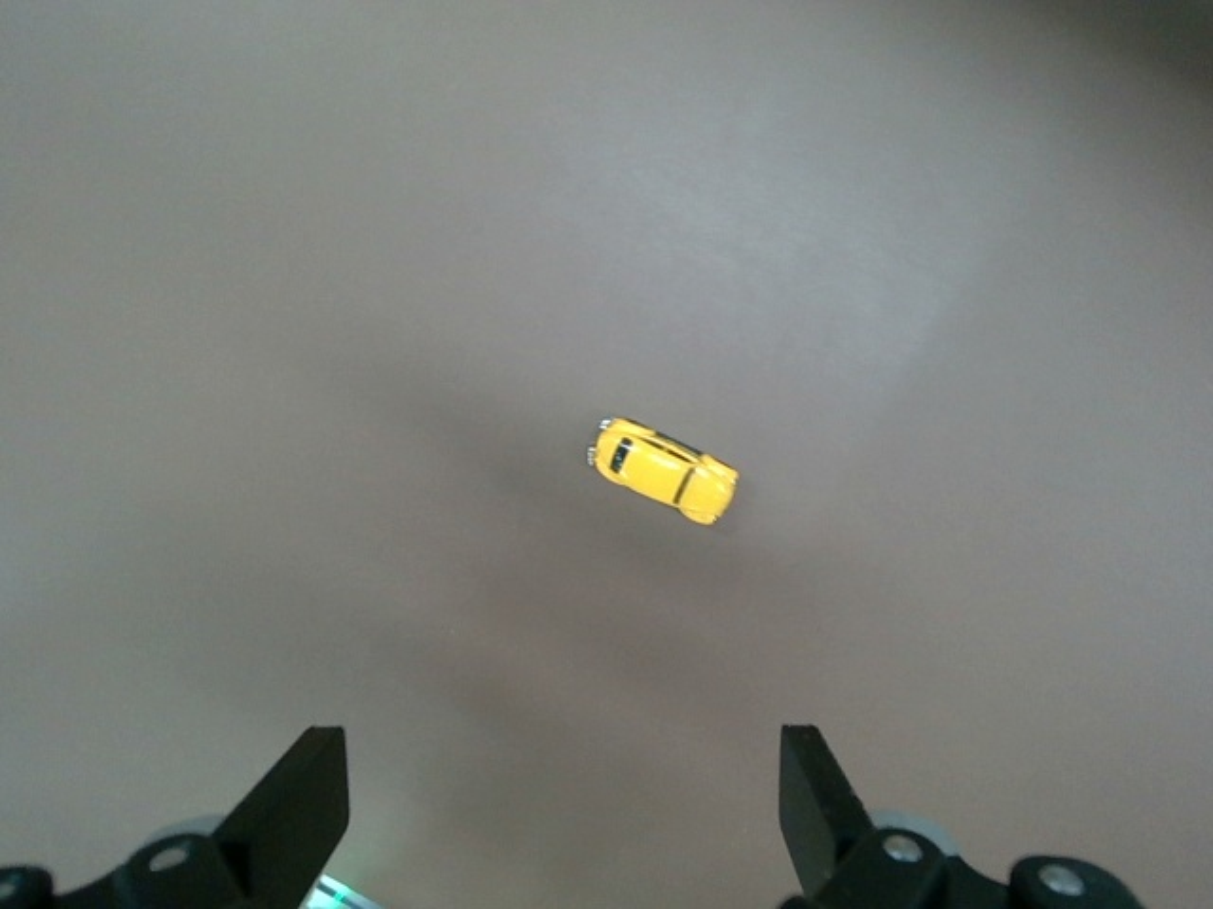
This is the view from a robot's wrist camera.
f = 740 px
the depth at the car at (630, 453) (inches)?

In camera coordinates, the car at (630, 453) has a depth of 20.4 inches.

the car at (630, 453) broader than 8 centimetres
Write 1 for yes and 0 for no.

0

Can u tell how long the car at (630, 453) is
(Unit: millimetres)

Physically, the car at (630, 453) is about 106 millimetres in length.

